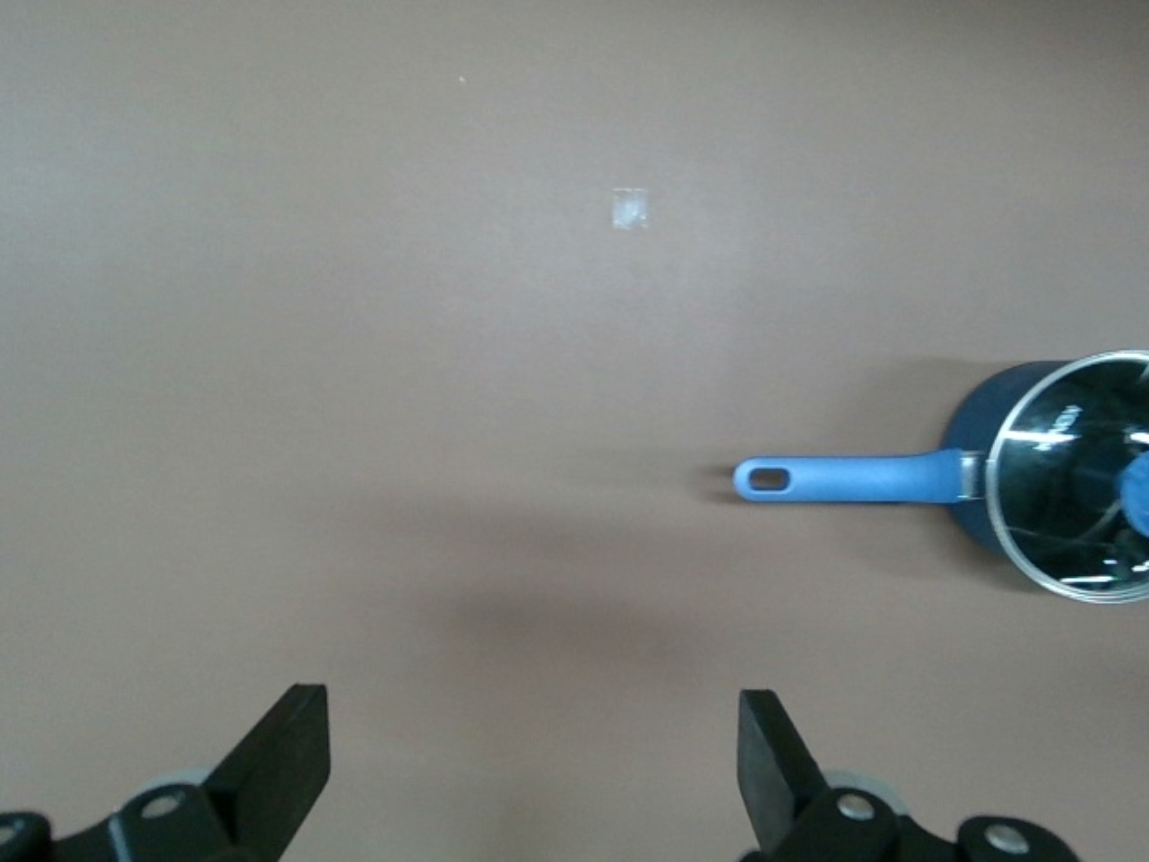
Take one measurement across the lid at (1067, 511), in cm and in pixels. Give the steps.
Physical size ≈ 15.4 cm
Opposite edges: (1067, 365), (1067, 595)
Size in the image = 595 − 365 = 230 px
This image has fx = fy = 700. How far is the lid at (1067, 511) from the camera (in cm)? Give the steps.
Distance from the camera = focal length × physical size / size in the image = 700 × 15.4 / 230 = 46.9 cm
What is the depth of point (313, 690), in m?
0.15
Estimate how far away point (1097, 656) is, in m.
0.56
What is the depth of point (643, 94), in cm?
52.1
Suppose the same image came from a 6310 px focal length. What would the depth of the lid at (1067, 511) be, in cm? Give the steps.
Distance from the camera = focal length × physical size / size in the image = 6310 × 15.4 / 230 = 422.5 cm
